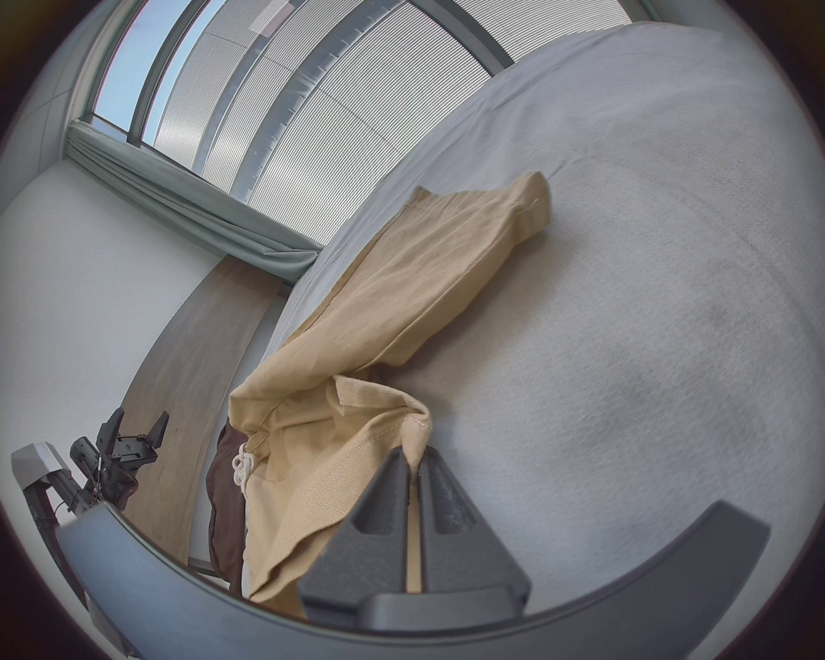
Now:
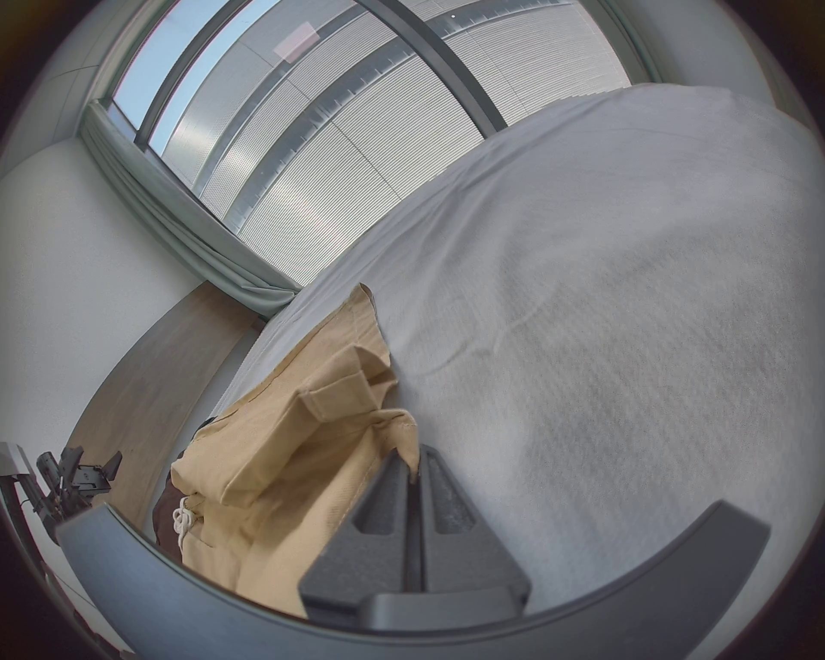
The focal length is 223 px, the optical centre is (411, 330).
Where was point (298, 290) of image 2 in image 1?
[321, 248]
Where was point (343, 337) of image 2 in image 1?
[418, 223]
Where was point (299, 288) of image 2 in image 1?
[322, 246]
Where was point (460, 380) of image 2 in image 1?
[571, 176]
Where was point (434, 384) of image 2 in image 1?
[550, 186]
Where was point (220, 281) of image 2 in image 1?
[241, 252]
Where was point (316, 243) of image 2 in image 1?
[333, 199]
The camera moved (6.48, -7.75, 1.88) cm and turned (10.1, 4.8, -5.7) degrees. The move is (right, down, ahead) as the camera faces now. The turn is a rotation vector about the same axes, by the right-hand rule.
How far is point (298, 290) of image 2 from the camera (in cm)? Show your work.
Match in image 1: (321, 248)
Lens distortion: too large to triangulate
Estimated depth: about 116.0 cm
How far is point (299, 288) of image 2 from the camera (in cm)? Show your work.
Match in image 1: (322, 246)
Lens distortion: too large to triangulate
Estimated depth: about 115.8 cm
